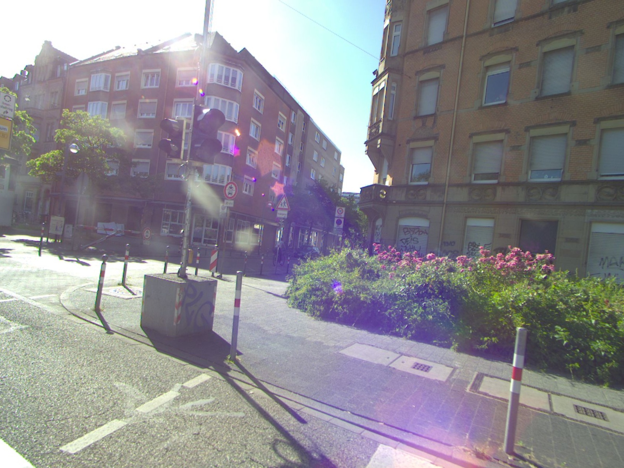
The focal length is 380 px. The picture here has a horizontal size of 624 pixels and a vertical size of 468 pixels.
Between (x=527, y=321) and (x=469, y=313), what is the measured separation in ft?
2.89

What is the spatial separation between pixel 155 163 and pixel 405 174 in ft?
77.9

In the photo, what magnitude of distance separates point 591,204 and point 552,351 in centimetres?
1112

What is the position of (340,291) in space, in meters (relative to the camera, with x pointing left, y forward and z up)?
(-0.58, 7.91, -1.13)

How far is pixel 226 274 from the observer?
14716 mm

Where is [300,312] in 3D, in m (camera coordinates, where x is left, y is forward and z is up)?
(0.26, 8.09, -1.60)

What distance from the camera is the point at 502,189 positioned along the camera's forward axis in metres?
17.0

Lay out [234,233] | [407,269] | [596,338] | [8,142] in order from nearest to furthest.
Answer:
[596,338] < [407,269] < [8,142] < [234,233]

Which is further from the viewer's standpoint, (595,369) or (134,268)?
(134,268)

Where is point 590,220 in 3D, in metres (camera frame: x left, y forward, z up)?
(-10.25, 14.82, 0.48)

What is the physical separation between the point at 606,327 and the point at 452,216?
12.3 meters

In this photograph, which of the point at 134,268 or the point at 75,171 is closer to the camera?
the point at 134,268

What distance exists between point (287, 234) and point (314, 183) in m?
7.55

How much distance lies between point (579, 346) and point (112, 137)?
23.9 meters

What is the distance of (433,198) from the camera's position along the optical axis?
19.0 m

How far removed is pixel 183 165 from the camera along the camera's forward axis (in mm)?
5558

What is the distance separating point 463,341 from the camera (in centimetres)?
647

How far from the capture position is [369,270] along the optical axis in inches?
395

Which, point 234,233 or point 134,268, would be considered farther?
point 234,233

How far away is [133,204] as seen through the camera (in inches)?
1291

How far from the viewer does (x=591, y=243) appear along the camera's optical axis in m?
14.9

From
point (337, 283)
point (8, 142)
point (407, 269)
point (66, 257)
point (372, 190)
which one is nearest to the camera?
point (337, 283)

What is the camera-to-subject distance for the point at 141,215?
37.4 m
